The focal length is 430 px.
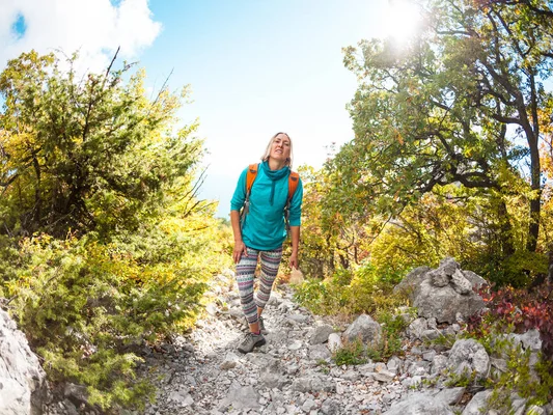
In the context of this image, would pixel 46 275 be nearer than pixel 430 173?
Yes

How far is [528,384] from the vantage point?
3130mm

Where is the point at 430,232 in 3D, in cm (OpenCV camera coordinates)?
(295, 49, 822)

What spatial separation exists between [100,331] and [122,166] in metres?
2.24

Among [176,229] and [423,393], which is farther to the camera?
[176,229]

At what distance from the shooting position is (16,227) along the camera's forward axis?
16.0 ft

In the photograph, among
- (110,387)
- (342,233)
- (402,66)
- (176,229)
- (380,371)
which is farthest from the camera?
(342,233)

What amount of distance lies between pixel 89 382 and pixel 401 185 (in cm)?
500

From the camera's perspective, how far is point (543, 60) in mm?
7943

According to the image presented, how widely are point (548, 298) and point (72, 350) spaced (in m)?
4.72

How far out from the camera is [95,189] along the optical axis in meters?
5.70

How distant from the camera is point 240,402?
427 cm

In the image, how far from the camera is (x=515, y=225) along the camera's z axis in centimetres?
701

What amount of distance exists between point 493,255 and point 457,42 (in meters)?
3.63

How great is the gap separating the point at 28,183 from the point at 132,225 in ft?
4.63

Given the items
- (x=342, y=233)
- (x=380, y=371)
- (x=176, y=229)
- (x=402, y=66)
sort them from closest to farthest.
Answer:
1. (x=380, y=371)
2. (x=176, y=229)
3. (x=402, y=66)
4. (x=342, y=233)

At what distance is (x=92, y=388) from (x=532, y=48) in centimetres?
866

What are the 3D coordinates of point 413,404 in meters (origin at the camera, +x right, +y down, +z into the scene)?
(1.14, 1.64, 3.57)

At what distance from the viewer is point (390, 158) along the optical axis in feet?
22.8

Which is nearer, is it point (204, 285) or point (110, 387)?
point (110, 387)

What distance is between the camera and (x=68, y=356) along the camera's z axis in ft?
12.3

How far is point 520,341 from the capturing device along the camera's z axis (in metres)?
3.61

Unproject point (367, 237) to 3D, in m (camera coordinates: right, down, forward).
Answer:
(2.63, 0.85, 12.37)
